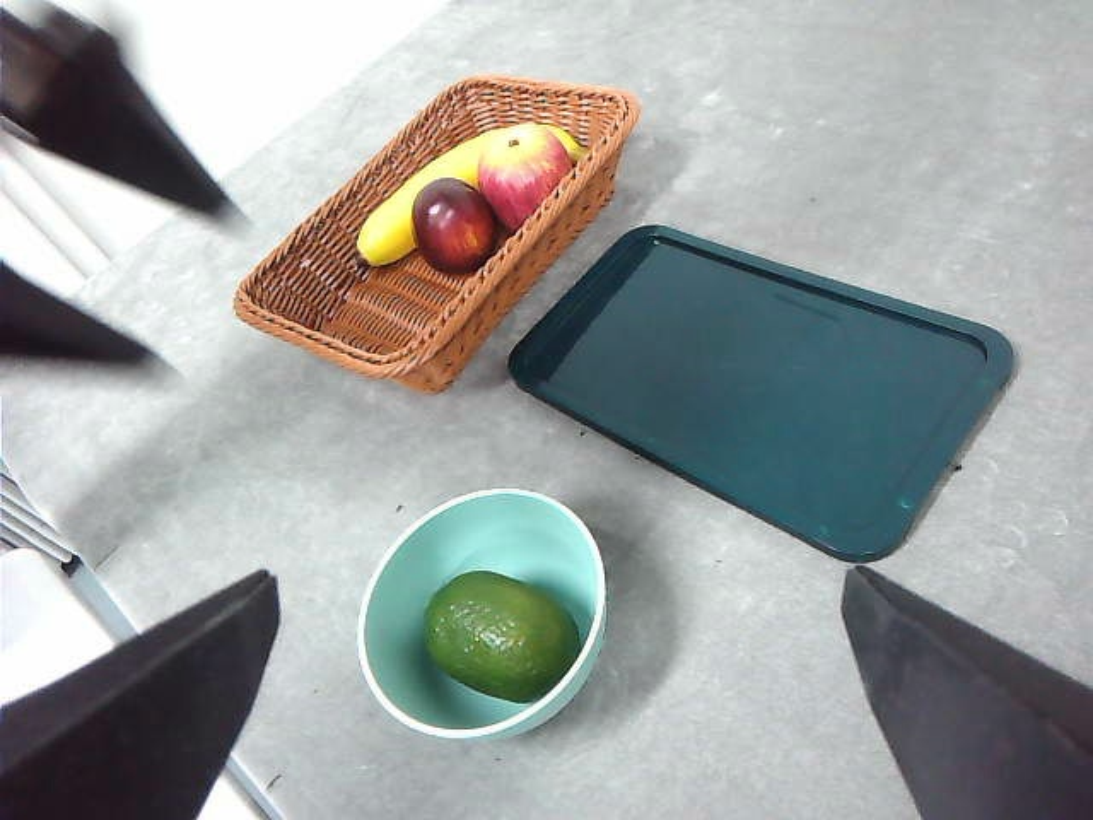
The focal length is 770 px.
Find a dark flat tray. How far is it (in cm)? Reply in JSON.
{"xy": [771, 383], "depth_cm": 44.7}
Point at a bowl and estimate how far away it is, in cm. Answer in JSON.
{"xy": [391, 660], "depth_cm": 35.7}
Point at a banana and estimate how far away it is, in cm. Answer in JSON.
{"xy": [407, 199], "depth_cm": 57.9}
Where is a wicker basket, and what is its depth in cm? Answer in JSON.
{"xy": [385, 325], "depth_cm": 56.5}
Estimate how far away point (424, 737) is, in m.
0.38
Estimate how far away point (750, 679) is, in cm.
35.4
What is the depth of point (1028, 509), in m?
0.36
